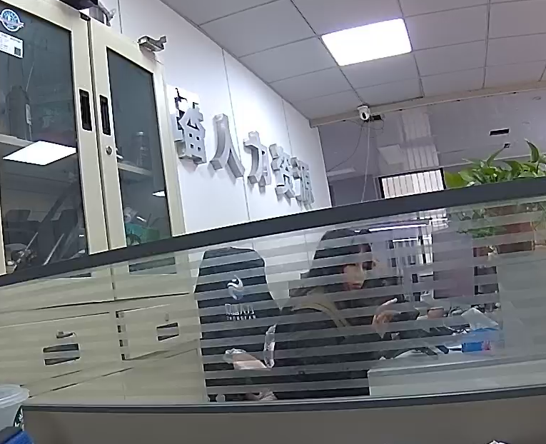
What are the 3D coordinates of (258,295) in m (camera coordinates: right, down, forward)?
(-0.017, 0.084, 0.601)

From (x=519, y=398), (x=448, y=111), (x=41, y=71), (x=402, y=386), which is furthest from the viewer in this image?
(x=448, y=111)

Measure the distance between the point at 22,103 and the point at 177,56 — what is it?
1.796 metres

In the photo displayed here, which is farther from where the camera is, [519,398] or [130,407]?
[130,407]

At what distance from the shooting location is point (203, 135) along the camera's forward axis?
9.218ft

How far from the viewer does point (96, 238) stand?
1.172 metres

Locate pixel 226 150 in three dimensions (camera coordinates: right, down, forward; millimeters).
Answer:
(-257, -408, 3017)

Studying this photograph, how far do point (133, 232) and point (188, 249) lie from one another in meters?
0.760

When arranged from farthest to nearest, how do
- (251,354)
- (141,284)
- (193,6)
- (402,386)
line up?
(193,6) → (141,284) → (251,354) → (402,386)

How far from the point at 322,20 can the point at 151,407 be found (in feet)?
9.782

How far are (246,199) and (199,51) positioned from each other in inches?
36.50

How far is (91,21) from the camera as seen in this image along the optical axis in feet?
4.259

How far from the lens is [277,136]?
396.9 cm

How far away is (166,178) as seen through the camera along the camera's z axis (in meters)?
1.542

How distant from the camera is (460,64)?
3973 millimetres

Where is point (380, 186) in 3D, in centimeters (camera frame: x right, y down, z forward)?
(98.9, -34.1, 483.0)

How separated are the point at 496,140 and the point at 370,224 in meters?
4.716

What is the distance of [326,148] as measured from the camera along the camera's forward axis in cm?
502.2

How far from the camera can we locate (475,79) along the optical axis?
4.317 metres

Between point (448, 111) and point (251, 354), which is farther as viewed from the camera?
point (448, 111)

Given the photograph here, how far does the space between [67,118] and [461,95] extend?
13.895 ft

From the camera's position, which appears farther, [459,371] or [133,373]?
[133,373]

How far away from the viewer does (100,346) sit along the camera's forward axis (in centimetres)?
68.6
